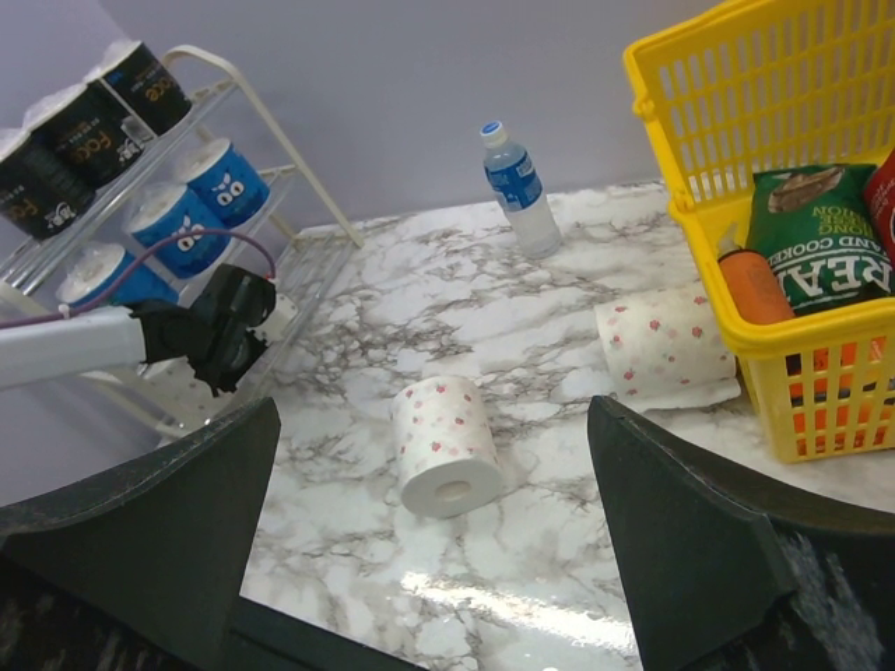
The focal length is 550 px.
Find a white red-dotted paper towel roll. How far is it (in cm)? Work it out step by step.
Location: (449, 469)
Edges: (429, 379), (456, 514)
Apparent span = √((456 − 429)² + (514 − 379)²) = 138 px
True span ≈ 14.9 cm
Distance = focal length × true span ÷ apparent span = 550 × 14.9 ÷ 138 = 59.4 cm
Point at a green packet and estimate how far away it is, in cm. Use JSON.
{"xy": [813, 231], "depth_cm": 54.6}
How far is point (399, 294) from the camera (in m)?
0.912
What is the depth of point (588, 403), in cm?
62.9
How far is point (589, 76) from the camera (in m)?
0.742
